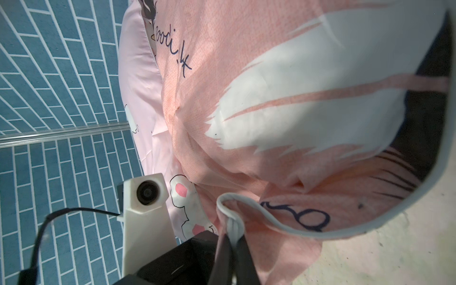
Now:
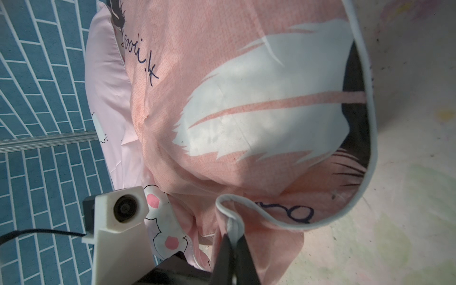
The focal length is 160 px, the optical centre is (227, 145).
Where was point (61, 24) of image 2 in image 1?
[97, 20]
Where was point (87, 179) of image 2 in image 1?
[121, 166]
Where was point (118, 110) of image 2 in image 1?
[148, 102]
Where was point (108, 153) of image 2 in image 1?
[139, 142]
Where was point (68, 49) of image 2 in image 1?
[103, 44]
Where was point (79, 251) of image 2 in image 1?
[115, 230]
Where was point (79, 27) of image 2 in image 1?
[113, 22]
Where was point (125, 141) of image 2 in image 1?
[155, 132]
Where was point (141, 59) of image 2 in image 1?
[173, 50]
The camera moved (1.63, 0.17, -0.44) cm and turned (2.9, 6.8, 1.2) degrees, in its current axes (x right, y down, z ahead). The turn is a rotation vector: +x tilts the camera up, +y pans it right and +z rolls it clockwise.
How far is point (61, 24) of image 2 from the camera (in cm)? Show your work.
Same point in image 1: (97, 20)
Lens distortion: small, but non-square pixels can throw off triangulation
Depth by eye ≈ 41.3 cm
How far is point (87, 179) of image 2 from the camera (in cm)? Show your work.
Same point in image 1: (121, 166)
Lens distortion: small
With the camera's turn undone = (121, 166) rotated by (-2.9, -6.8, -1.2) degrees = (91, 179)
Disparity in x = 91 − 87 = 4 px, too small to triangulate
Depth by eye ≈ 69.7 cm
